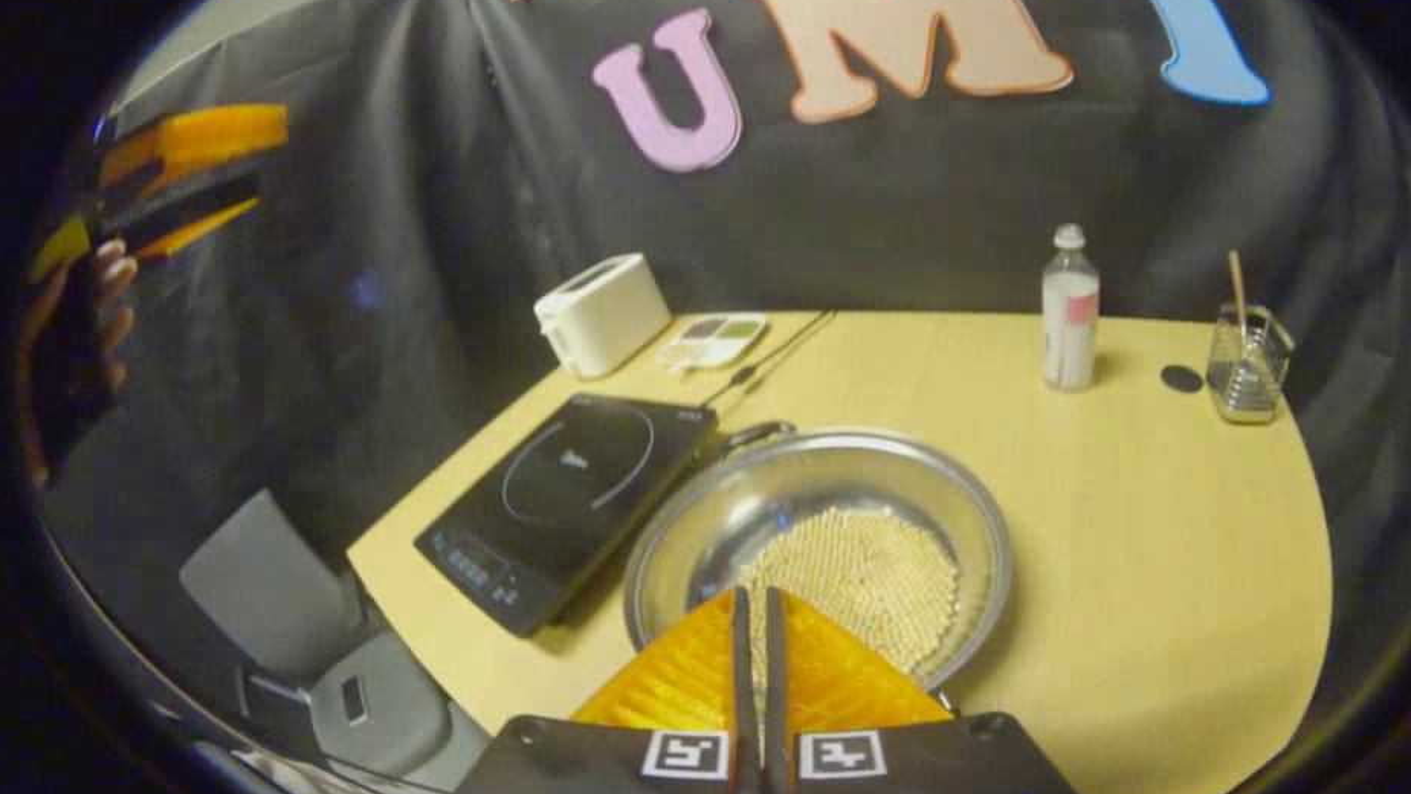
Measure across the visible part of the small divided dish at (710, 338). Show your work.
Physical size ≈ 17.7 cm
Edge pixels: (661, 349), (765, 332)
Size in pixels = √((765 - 661)² + (349 - 332)²) = 105 px
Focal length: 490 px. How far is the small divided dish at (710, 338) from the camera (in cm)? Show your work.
Distance from the camera = focal length · physical size / size in pixels = 490 · 17.7 / 105 = 82.6 cm
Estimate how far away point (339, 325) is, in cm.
72.9
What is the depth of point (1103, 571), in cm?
28.9
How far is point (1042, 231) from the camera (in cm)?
52.9
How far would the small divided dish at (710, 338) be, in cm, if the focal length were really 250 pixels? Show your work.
Distance from the camera = focal length · physical size / size in pixels = 250 · 17.7 / 105 = 42.1 cm
